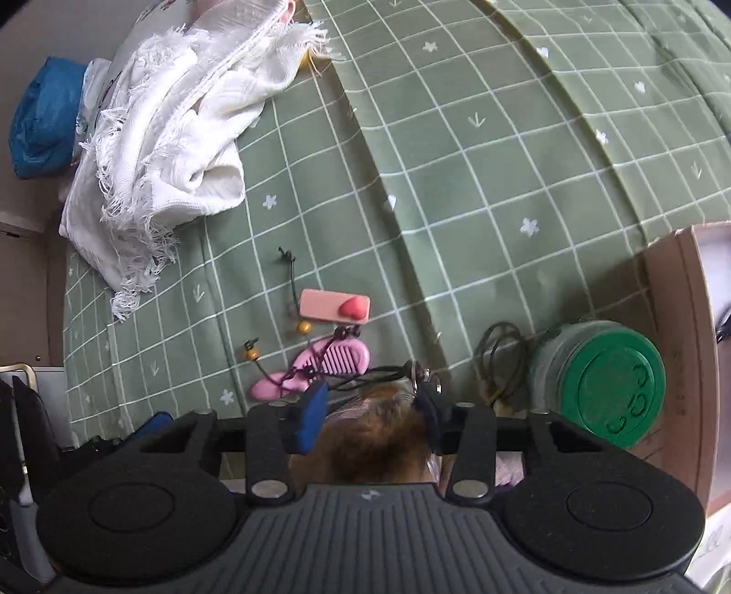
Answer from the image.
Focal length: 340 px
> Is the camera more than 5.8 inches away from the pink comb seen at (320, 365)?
yes
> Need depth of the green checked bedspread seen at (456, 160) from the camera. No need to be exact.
9 inches
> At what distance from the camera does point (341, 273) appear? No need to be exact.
10 inches
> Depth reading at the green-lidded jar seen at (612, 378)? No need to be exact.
5 inches
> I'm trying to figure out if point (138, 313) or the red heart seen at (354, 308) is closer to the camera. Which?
the red heart seen at (354, 308)
